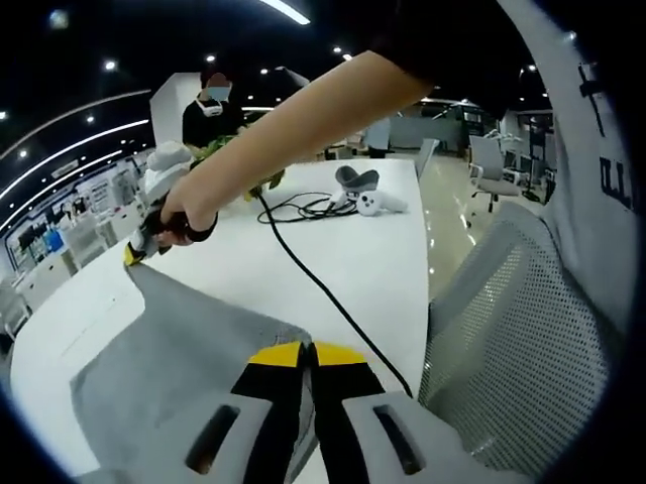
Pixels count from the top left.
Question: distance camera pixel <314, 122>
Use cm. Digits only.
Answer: 15.2

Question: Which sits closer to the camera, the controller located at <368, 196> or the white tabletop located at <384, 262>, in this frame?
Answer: white tabletop

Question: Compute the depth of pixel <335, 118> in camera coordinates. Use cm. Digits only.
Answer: 15.0

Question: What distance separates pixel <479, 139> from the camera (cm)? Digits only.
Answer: 176.3

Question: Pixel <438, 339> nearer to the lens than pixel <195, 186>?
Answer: No

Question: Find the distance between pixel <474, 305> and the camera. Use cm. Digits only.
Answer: 18.6

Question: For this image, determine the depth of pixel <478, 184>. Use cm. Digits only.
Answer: 173.1

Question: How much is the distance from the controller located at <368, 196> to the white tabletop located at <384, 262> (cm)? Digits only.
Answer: 24.8

